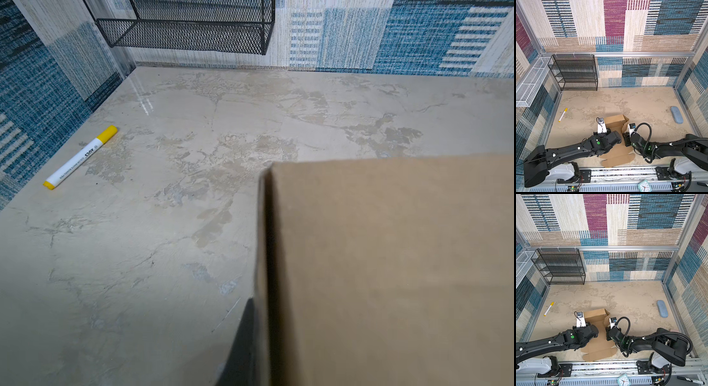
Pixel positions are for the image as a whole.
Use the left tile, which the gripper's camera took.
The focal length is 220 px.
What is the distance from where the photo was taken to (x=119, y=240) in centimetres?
28.8

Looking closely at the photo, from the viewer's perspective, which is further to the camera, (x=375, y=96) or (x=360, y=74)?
(x=360, y=74)

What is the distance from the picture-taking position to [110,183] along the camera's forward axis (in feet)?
1.129

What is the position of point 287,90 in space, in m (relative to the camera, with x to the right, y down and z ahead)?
(0.065, -0.205, 0.456)

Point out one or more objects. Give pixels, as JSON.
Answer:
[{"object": "upright side wall", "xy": [416, 267]}]

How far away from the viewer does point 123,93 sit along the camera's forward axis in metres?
0.488

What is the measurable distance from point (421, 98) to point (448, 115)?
0.057m

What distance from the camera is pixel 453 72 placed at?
1.559ft

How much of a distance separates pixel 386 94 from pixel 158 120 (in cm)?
45.9

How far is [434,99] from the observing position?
408 millimetres

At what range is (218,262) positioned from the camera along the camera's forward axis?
0.863 feet

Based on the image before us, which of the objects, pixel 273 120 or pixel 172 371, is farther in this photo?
pixel 273 120

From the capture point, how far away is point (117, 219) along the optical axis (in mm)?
306

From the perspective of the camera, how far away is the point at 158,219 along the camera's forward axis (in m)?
0.302

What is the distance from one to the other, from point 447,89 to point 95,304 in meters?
0.670

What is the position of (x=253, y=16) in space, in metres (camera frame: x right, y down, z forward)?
(-0.005, -0.348, 0.444)

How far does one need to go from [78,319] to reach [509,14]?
2.687 ft

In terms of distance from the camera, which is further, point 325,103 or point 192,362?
point 325,103
